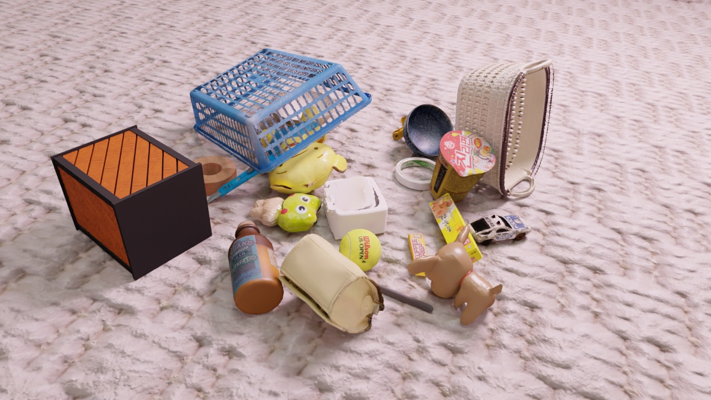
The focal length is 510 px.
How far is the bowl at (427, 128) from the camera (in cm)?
107.4
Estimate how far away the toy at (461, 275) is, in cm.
72.2
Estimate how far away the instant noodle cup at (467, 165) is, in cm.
91.6
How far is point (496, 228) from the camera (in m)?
0.844
